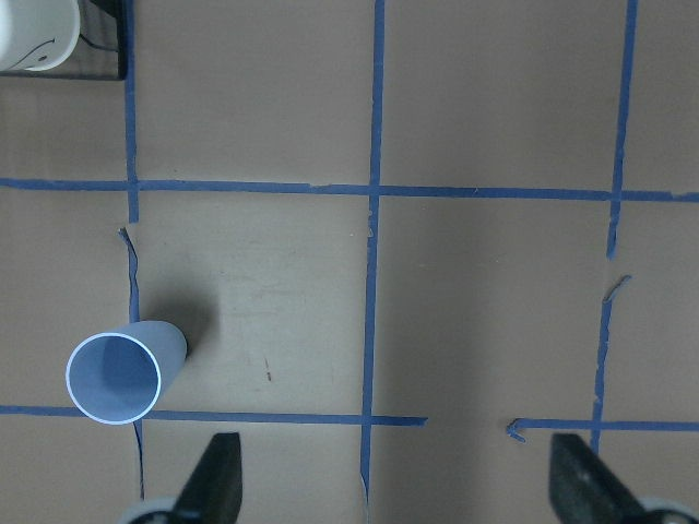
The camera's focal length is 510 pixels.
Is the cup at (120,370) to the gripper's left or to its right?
Left
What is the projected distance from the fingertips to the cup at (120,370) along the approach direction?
12.6 inches
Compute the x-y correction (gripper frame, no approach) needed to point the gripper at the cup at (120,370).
9.4 inches left and 3.3 inches down
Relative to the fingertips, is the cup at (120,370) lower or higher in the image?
Higher
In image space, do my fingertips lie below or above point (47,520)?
Above
